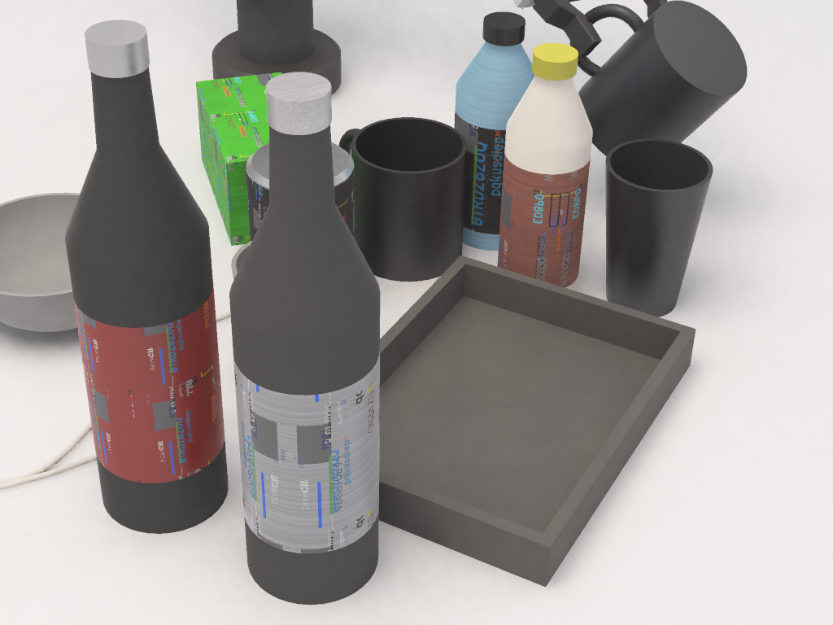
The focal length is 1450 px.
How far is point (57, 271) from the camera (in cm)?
106.3
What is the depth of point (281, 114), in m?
0.660
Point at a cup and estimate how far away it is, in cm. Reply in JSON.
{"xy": [652, 220], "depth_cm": 98.2}
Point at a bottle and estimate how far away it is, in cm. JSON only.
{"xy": [307, 369], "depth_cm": 71.3}
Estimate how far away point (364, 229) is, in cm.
106.3
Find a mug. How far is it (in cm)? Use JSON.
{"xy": [407, 204], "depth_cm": 103.3}
